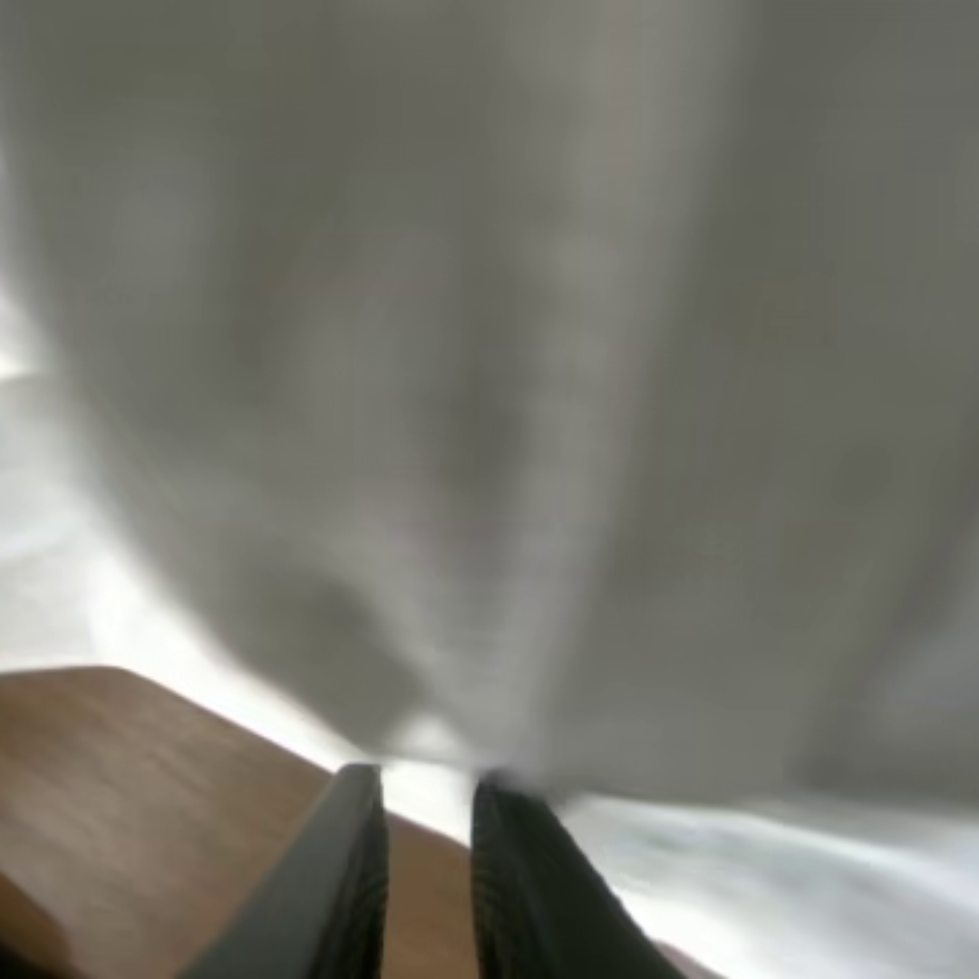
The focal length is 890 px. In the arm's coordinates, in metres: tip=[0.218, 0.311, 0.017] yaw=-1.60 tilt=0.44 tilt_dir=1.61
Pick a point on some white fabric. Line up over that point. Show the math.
White fabric: at (656, 363)
Where the gripper would land: (506, 682)
Offset right in the picture ≈ 0.014 m
Offset up in the picture ≈ 0.045 m
Picture right, in the arm's axes = (cos(yaw), sin(yaw)) = (cos(-1.60), sin(-1.60)) = (-0.029, -1.000)
Picture up, in the arm's axes = (-sin(yaw), cos(yaw)) = (1.000, -0.029)
Move = offset right × picture right + offset up × picture up = 0.014 × (-0.029, -1.000) + 0.045 × (1.000, -0.029) = (0.045, -0.015) m
Target = tip + move = (0.218, 0.311) + (0.045, -0.015) = (0.263, 0.296) m
Length of the move = √(0.045² + (-0.015)²) = 0.047 m
Lined up already (within 0.02 m)? 0.047 ≥ 0.02, so no
